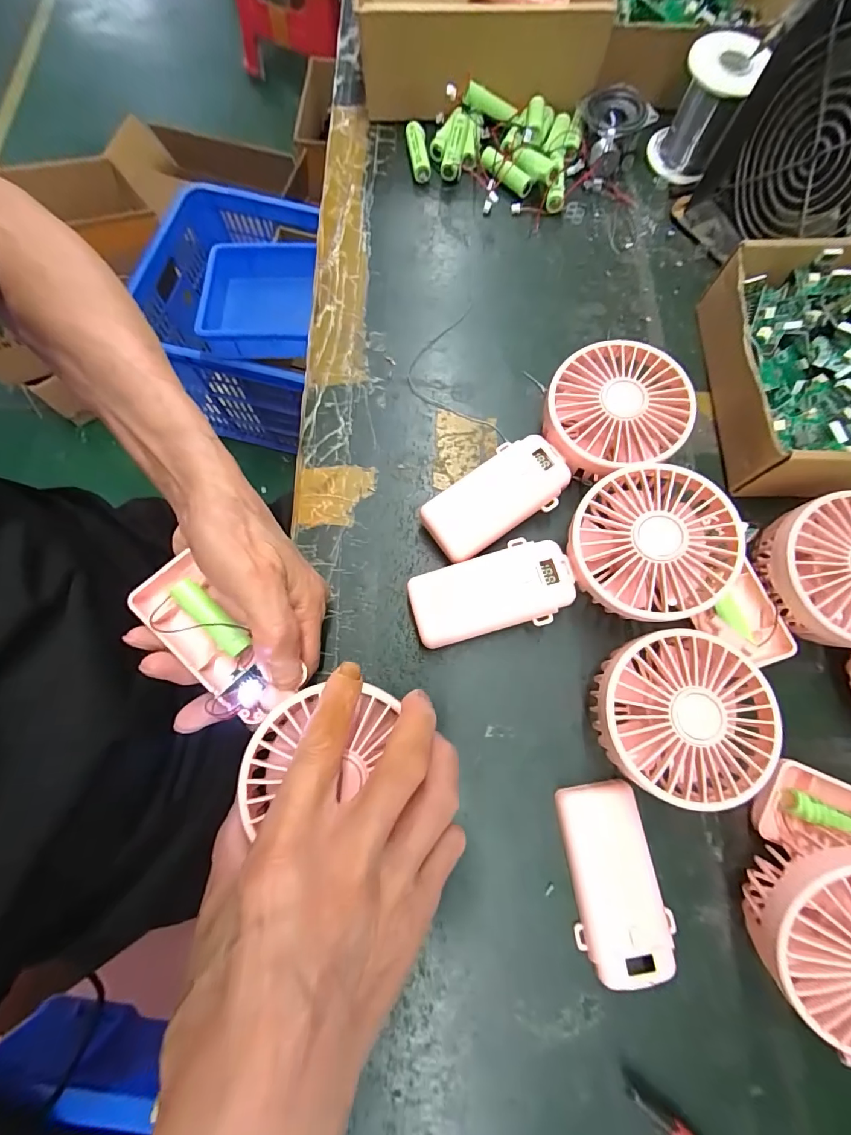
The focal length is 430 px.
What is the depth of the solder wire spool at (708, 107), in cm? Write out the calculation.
Opposite edges: (743, 32), (661, 178)
Physical span ≈ 13.3 cm
Apparent span = √((743 − 661)² + (178 − 32)²) = 167 px
Distance from the camera = focal length × physical span ÷ apparent span = 430 × 13.3 ÷ 167 = 34.2 cm
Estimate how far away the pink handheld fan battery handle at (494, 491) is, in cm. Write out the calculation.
Opposite edges: (438, 546), (560, 455)
Physical span ≈ 10.0 cm
Apparent span = √((560 − 438)² + (546 − 455)²) = 152 px
Distance from the camera = focal length × physical span ÷ apparent span = 430 × 10.0 ÷ 152 = 28.3 cm
